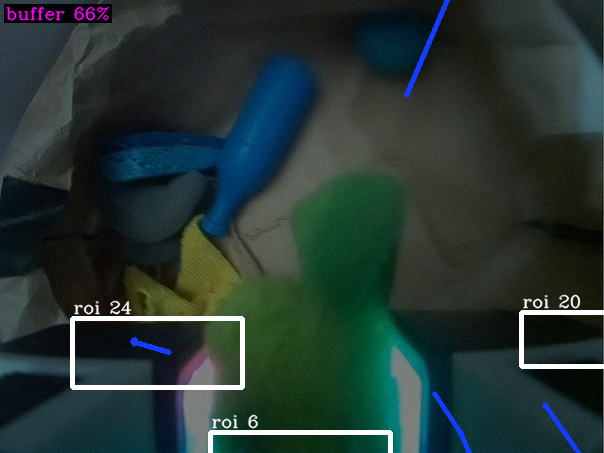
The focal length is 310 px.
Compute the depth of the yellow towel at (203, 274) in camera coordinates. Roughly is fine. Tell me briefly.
Close to 186 mm.

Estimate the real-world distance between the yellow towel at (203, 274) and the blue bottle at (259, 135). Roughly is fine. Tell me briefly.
Approximately 87 mm.

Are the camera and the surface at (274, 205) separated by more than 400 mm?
no

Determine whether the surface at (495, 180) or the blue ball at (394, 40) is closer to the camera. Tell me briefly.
Closer: the blue ball at (394, 40)

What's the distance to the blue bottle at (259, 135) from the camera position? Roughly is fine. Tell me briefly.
It's 172 mm away.

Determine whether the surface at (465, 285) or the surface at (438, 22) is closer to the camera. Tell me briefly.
Pretty sure it's the surface at (438, 22).

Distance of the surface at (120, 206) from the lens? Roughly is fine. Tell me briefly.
Its depth is about 158 mm.

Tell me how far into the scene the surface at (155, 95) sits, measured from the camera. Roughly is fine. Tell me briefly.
Close to 162 mm.

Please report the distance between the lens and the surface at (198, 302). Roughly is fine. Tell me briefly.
It's about 183 mm away.

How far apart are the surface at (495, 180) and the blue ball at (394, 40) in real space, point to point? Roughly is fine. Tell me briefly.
It comes to 101 mm.

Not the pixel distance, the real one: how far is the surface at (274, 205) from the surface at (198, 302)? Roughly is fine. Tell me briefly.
Somewhere around 74 mm.

